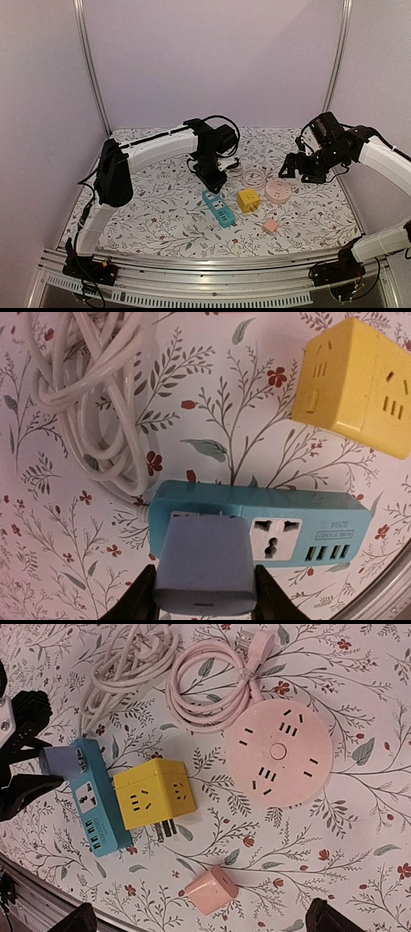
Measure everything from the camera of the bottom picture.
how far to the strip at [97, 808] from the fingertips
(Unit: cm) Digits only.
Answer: 24.3
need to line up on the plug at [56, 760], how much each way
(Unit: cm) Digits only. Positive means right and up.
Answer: [-16.6, +0.6]
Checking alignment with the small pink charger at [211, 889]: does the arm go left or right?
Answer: right
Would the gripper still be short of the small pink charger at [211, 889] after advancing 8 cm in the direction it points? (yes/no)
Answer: Yes.
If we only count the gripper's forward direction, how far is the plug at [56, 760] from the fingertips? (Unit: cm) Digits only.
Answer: 19.2
